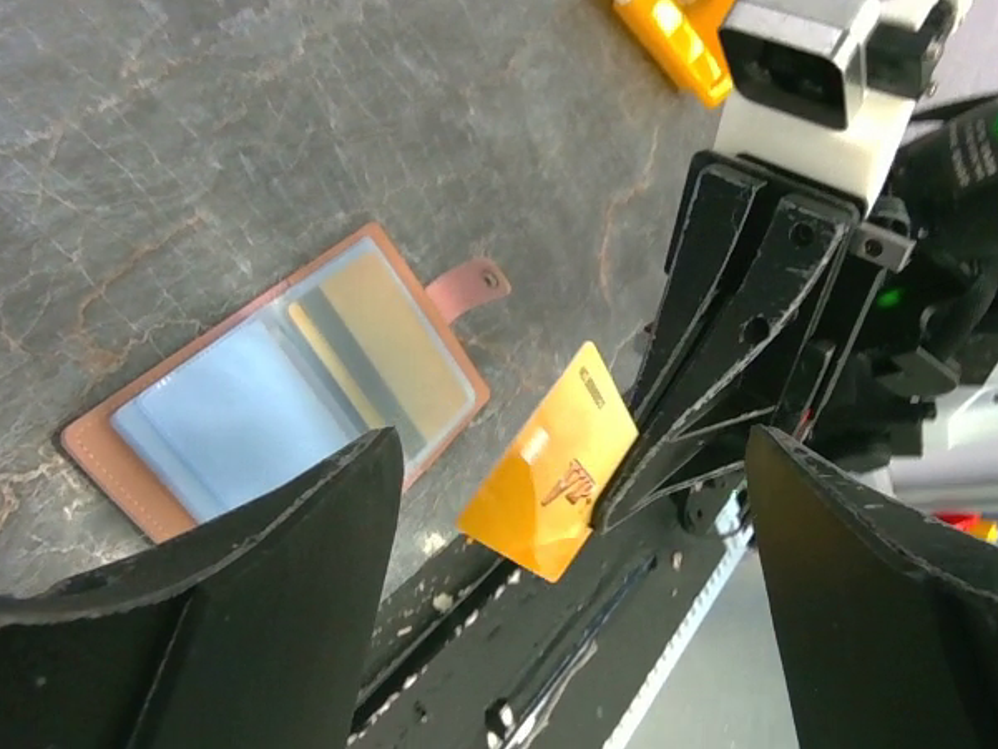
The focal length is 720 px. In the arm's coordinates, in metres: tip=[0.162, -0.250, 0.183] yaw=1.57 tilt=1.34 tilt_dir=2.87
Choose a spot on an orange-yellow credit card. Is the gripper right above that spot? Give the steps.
Orange-yellow credit card: at (525, 517)
Where the gripper would land: (212, 514)
Offset right in the picture: about 0.025 m
Offset up in the picture: about -0.010 m
Picture right, in the arm's axes = (cos(yaw), sin(yaw)) = (cos(1.57), sin(1.57)) = (0.001, 1.000)
Picture up, in the arm's axes = (-sin(yaw), cos(yaw)) = (-1.000, 0.001)
Move = offset right * picture right + offset up * picture up = 0.025 * (0.001, 1.000) + (-0.010) * (-1.000, 0.001) = (0.010, 0.025) m
Target = tip + move = (0.162, -0.250) + (0.010, 0.025) = (0.172, -0.225) m
Distance to move = sqrt(0.010^2 + 0.025^2) = 0.027 m
Lined up (within 0.02 m)? 0.027 >= 0.02, so no
